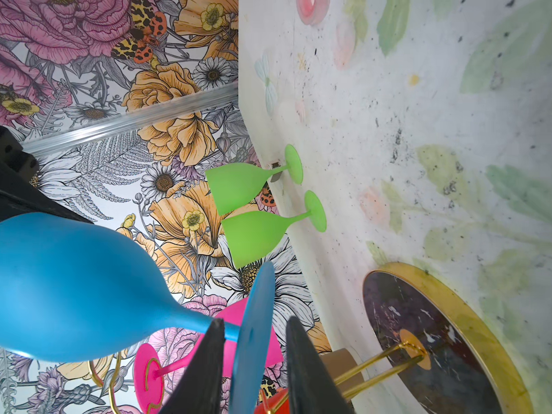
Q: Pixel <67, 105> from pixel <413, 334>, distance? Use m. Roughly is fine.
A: Roughly 0.85 meters
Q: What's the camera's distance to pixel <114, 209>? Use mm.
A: Roughly 646 millimeters
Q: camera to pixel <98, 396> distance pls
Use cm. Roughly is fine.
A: Roughly 55 centimeters
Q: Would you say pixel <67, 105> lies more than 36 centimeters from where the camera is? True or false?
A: True
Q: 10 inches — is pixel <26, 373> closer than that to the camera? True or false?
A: False
